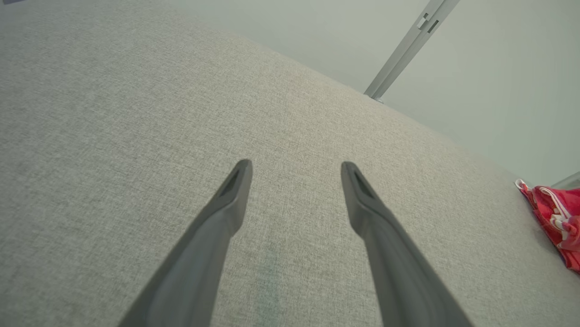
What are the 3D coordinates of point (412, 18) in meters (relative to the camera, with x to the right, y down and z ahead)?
(0.310, -0.346, 0.551)

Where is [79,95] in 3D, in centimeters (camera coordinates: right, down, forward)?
(-16.5, -4.6, 16.5)

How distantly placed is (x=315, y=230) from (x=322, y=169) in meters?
0.06

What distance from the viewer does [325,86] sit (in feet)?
1.11

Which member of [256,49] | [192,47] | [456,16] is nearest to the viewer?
[192,47]

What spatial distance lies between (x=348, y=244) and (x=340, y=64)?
0.59 meters

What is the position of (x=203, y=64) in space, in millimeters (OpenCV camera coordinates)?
(-98, -102, 247)

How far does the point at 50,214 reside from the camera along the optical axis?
11.6 centimetres

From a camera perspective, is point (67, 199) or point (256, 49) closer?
point (67, 199)

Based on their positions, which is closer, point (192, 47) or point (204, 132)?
point (204, 132)

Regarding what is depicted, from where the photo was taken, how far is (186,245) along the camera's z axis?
6.1 cm

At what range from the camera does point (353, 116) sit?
301 mm

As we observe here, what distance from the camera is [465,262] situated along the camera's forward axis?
0.21m

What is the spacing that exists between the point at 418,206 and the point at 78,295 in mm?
271

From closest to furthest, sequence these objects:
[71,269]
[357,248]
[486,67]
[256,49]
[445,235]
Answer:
1. [71,269]
2. [357,248]
3. [445,235]
4. [256,49]
5. [486,67]

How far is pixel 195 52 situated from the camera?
259mm

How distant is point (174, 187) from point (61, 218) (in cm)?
6.0

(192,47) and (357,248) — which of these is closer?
(357,248)

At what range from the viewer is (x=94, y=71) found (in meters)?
0.19

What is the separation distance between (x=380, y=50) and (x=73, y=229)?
2.301 feet

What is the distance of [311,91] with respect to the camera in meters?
0.30

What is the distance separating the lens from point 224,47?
0.29 meters

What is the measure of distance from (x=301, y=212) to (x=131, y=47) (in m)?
0.24
